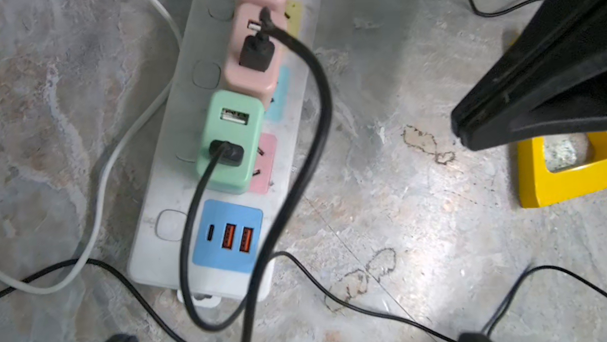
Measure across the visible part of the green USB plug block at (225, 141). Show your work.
Actual size ≈ 2.4 cm
Endpoints: (202, 136), (256, 148)
Size in pixels = √((256 − 202)² + (148 − 136)²) = 55 px
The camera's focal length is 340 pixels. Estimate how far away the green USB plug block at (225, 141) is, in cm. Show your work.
Depth = focal length × actual size ÷ size in pixels = 340 × 2.4 ÷ 55 = 14.8 cm
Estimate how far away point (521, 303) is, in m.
0.25
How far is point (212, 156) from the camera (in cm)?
14.9
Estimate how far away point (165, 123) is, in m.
0.20
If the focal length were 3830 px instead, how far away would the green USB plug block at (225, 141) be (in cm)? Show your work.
Depth = focal length × actual size ÷ size in pixels = 3830 × 2.4 ÷ 55 = 167.1 cm
